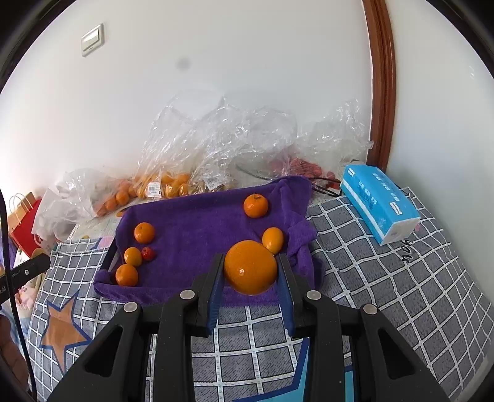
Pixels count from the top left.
Determine the vector, in mm, from the camera's origin to the blue tissue pack, with components along x right, y up, z backward.

(203, -7, -223)

